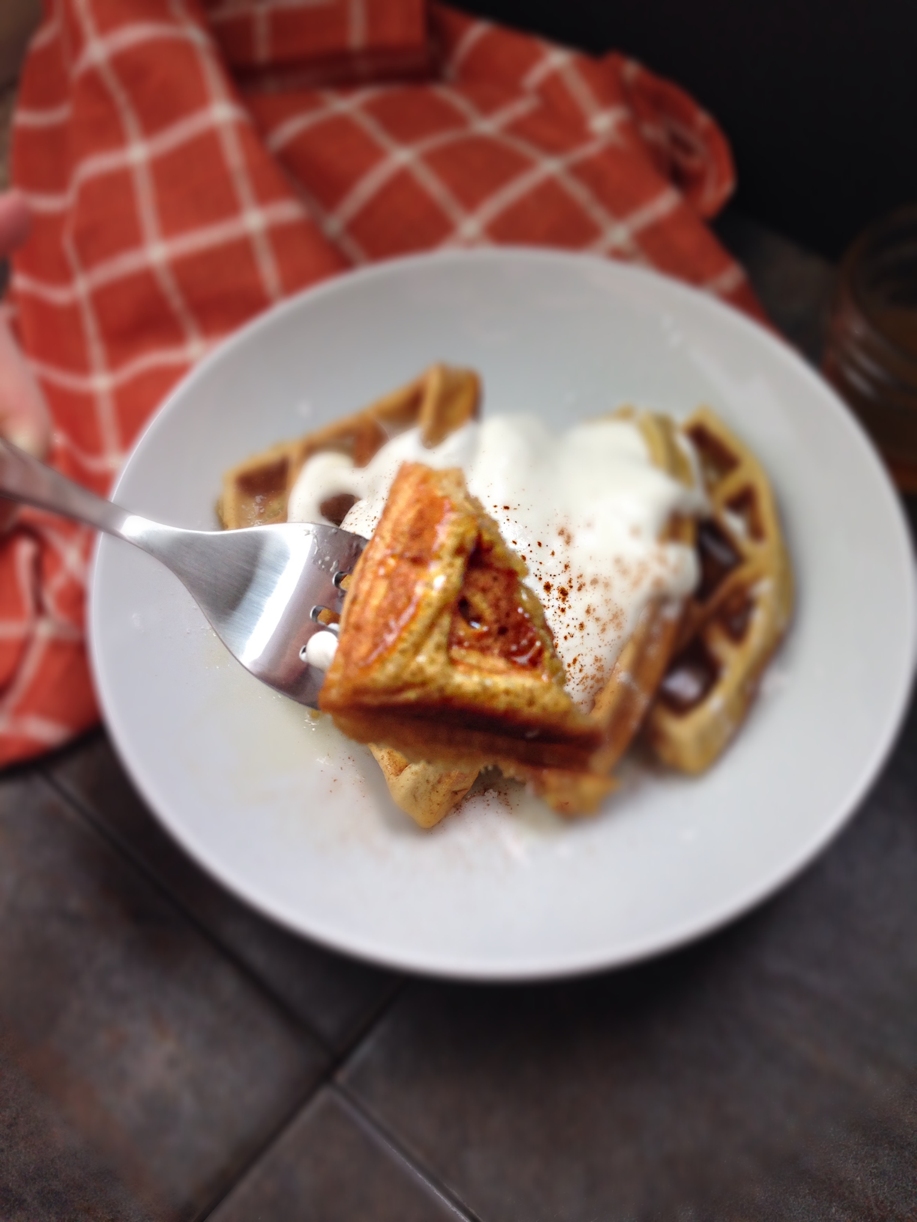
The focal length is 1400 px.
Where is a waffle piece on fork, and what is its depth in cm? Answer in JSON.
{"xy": [449, 642], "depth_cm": 27.3}
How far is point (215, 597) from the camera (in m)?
0.289
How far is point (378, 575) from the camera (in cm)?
27.4
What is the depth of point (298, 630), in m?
0.283
